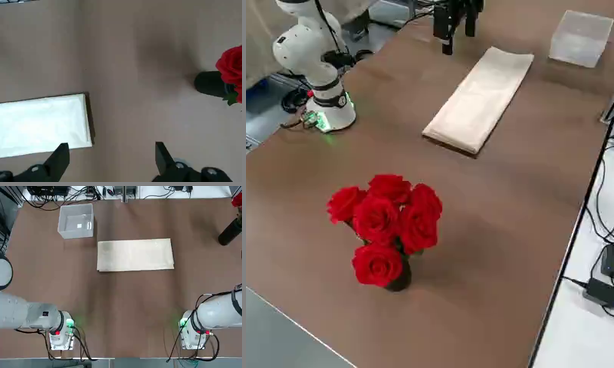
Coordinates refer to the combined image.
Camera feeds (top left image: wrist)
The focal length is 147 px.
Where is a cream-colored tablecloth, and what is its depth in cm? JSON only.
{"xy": [43, 123], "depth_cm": 64.4}
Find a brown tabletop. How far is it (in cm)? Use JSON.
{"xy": [143, 76], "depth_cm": 62.5}
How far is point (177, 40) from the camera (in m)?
0.609
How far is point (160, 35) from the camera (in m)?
0.606
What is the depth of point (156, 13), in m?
0.597
